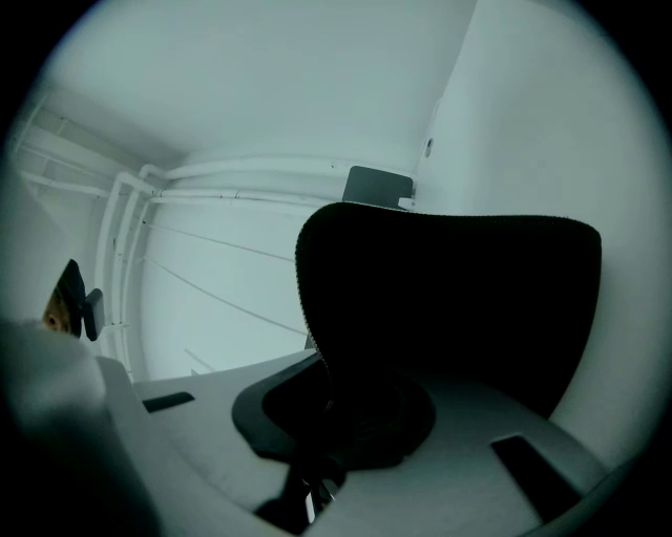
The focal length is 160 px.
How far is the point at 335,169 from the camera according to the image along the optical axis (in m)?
0.719

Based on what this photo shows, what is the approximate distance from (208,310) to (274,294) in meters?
0.583

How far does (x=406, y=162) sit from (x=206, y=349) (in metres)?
1.857

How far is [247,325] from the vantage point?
3.041 feet

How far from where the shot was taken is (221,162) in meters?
0.756

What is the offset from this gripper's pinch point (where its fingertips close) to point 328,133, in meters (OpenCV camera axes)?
(-0.049, -0.740, 0.547)

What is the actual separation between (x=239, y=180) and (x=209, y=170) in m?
0.272

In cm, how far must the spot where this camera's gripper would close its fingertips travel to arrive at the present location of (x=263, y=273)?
89.6

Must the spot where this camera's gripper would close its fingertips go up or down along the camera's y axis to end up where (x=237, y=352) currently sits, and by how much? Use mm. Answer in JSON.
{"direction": "down", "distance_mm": 552}

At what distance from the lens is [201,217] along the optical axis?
862 mm

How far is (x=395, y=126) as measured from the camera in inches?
21.77

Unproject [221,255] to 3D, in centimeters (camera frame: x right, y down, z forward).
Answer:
(-76.6, -9.2, 88.6)

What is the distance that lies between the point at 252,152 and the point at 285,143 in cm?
22.7

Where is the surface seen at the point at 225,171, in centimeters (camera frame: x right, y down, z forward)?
(-72.0, -62.1, 77.8)

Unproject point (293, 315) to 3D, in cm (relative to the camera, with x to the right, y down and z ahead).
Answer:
(-27.2, 27.2, 90.2)

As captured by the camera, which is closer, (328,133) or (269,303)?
(328,133)

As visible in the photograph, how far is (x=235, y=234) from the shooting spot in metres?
0.864

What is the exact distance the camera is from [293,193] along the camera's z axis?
0.790 meters

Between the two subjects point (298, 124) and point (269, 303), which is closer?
point (298, 124)

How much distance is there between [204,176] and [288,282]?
96.8cm

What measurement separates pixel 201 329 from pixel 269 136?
4.649ft

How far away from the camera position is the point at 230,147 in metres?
0.731

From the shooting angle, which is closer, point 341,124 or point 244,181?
point 341,124

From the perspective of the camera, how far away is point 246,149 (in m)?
0.743
